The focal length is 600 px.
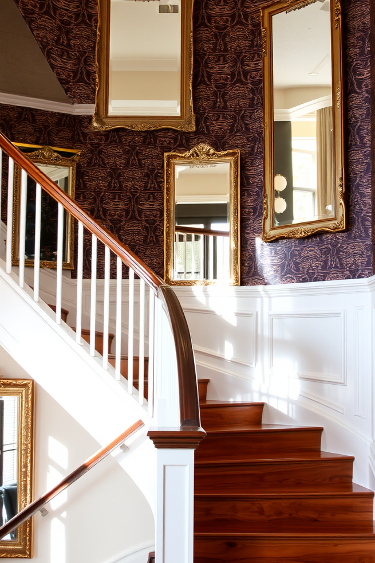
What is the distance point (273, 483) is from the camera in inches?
133

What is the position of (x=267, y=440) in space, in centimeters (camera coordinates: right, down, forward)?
(49, 98, 367)

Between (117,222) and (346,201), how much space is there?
1773 millimetres

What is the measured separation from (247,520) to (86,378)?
114cm

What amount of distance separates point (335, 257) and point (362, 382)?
0.85 m

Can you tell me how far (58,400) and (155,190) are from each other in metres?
2.13

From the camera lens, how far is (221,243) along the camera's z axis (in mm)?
4595

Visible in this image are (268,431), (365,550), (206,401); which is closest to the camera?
(365,550)

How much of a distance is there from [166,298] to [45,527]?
2442 millimetres

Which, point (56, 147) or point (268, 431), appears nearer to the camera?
point (268, 431)

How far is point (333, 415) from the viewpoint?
378 centimetres

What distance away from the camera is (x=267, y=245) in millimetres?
4417

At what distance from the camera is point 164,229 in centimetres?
469

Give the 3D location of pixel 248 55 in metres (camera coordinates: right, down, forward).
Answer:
(0.47, -1.74, 4.66)

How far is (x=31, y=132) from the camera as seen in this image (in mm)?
4700

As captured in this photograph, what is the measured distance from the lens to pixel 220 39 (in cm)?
472

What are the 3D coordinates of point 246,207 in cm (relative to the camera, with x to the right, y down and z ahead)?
(45, -56, 458)

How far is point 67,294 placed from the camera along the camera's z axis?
15.3 ft

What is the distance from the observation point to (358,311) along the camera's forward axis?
3.68 m

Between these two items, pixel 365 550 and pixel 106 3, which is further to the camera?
pixel 106 3

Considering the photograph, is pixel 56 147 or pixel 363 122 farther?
pixel 56 147

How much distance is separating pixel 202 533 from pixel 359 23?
3.31 m

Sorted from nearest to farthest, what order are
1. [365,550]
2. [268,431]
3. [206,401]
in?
1. [365,550]
2. [268,431]
3. [206,401]
